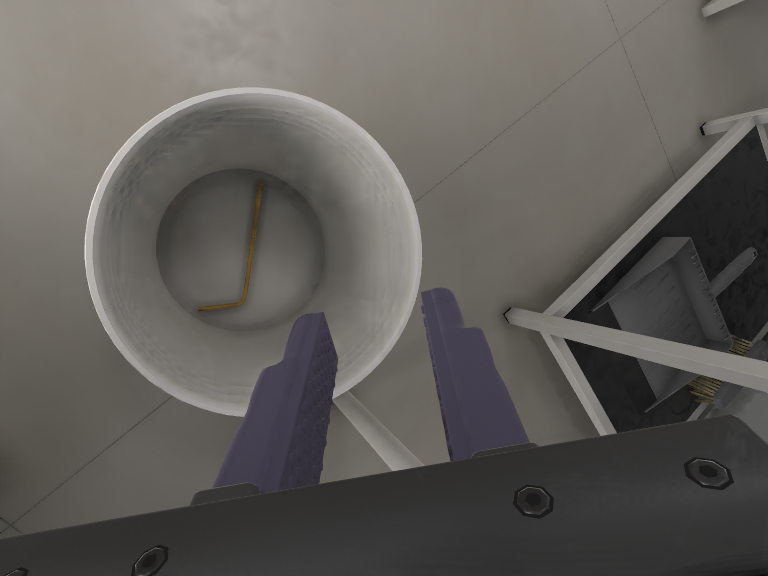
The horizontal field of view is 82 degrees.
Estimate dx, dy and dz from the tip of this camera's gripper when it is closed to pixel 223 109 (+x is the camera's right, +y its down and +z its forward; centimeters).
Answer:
(-13.0, -15.9, 21.2)

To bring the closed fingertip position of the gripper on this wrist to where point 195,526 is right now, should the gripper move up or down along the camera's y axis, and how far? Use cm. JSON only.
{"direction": "down", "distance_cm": 2.0}

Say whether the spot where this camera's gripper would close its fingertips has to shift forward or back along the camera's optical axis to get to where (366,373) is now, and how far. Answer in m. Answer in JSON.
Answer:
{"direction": "forward", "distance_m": 0.262}

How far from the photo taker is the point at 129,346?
338 millimetres

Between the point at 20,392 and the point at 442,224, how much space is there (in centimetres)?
60.3

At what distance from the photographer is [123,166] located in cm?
32.6

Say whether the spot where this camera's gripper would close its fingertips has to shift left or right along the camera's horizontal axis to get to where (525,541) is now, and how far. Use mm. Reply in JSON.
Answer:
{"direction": "right", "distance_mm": 18}

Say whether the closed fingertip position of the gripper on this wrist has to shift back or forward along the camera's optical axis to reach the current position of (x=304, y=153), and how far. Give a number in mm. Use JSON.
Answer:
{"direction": "forward", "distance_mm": 330}

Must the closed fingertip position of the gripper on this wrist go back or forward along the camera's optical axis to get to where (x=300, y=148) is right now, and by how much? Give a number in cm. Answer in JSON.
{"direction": "forward", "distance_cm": 32.0}

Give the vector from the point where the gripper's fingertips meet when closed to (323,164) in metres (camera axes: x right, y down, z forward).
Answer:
(-0.064, -0.148, 0.335)

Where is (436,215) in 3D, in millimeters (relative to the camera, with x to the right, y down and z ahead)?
(85, -117, 715)

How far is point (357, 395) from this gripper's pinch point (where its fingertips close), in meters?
0.564

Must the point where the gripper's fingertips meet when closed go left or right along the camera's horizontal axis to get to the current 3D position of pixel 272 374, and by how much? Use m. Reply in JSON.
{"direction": "left", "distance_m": 0.028}

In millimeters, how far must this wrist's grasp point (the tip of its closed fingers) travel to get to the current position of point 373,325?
309

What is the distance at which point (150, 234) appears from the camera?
509mm

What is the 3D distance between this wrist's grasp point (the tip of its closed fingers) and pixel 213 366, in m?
0.344

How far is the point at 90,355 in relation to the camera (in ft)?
1.792

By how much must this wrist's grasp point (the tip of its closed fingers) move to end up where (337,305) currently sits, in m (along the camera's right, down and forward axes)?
(-0.056, 0.009, 0.399)

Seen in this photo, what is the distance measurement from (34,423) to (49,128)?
0.347 meters

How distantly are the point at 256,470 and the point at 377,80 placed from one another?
662 mm
